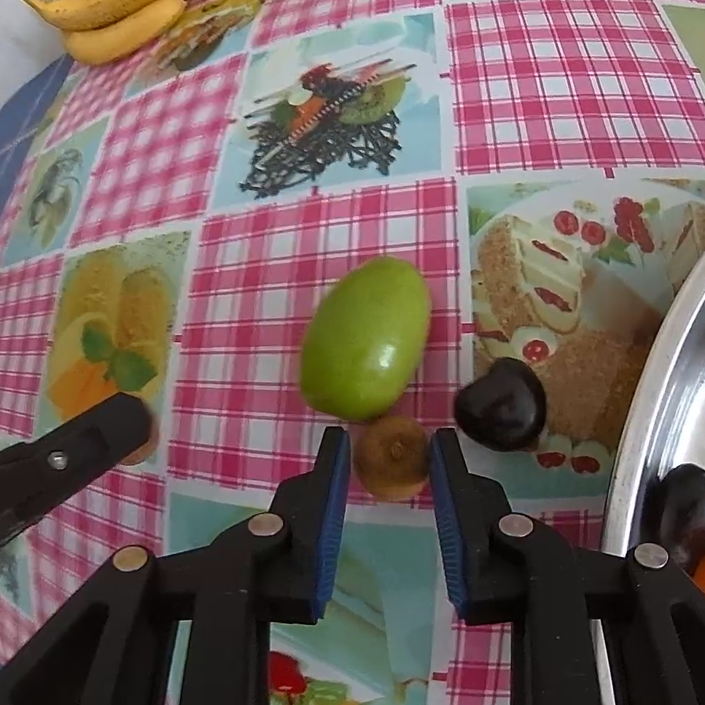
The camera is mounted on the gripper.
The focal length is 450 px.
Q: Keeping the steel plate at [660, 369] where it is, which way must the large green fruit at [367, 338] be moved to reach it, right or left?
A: Right
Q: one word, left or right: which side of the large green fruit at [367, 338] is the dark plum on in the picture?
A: Right
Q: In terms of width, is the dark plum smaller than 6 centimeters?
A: Yes
